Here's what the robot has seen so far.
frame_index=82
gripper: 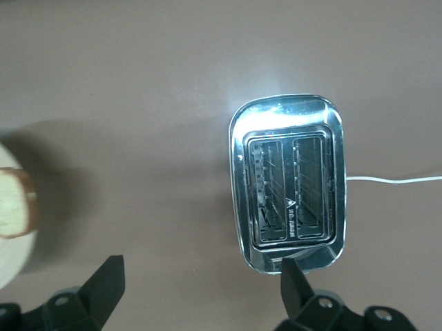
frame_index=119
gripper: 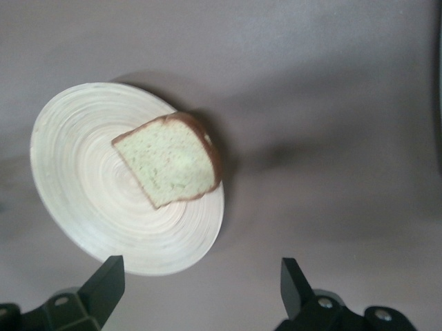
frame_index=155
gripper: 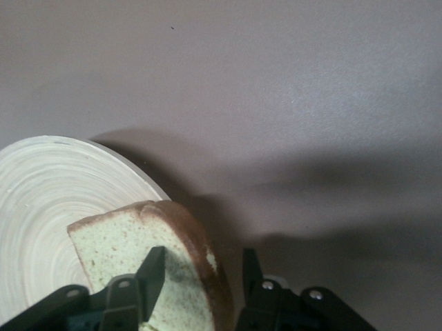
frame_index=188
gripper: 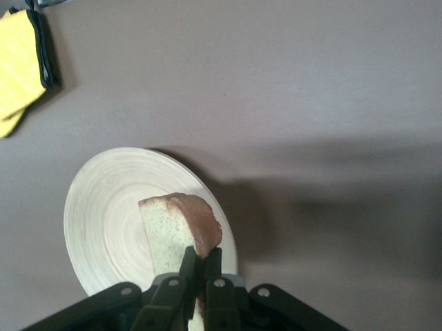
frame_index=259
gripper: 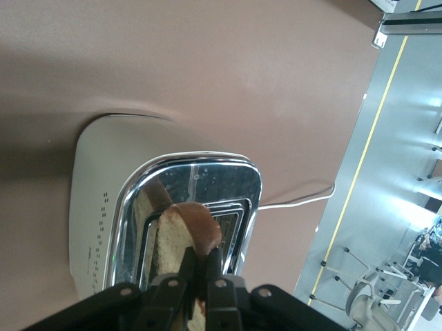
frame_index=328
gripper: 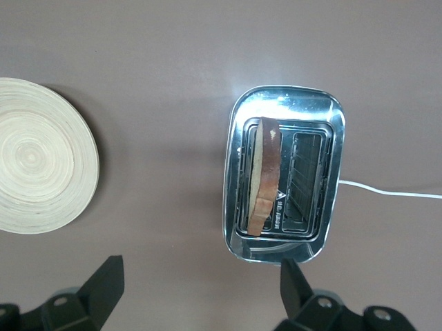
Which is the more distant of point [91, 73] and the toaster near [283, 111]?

Point [91, 73]

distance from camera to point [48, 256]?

Approximately 0.589 m

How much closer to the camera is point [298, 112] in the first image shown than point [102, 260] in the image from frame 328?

0.244 m

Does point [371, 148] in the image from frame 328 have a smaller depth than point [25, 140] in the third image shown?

Nope

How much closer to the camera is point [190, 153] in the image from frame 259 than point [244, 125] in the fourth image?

0.119 m

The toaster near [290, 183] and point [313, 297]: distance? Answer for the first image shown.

Approximately 0.266 m

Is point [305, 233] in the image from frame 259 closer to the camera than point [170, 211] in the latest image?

Nope

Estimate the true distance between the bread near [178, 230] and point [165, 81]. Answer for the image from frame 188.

Approximately 0.271 m

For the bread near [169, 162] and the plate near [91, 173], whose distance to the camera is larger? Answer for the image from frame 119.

The plate

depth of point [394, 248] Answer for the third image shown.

Approximately 0.166 m

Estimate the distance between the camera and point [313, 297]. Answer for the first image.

Approximately 0.113 m

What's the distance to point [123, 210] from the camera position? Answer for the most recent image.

Approximately 0.567 m

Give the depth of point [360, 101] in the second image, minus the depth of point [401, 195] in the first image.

-0.256 m

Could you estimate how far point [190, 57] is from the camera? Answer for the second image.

Approximately 0.324 m

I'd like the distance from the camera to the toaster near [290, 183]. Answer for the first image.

Approximately 0.371 m

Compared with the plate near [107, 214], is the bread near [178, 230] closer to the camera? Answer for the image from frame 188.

Yep

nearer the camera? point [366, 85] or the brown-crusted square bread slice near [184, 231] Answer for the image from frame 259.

The brown-crusted square bread slice near [184, 231]

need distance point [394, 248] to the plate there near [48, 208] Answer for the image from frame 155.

Approximately 0.292 m

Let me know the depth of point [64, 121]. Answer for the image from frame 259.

Approximately 0.312 m

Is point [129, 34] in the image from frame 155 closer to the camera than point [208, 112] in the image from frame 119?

Yep

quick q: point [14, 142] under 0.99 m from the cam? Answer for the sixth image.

Yep

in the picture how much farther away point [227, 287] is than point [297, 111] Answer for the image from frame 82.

Approximately 0.237 m

